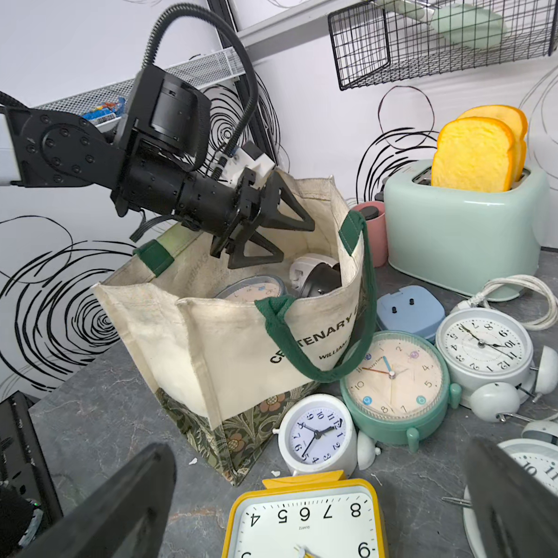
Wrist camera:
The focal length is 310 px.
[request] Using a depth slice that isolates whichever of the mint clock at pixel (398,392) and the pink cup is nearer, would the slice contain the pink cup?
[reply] no
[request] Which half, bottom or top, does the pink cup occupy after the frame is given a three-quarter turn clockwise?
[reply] top
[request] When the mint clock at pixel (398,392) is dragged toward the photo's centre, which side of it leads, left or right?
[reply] left
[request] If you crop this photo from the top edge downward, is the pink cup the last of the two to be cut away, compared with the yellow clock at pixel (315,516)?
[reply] no
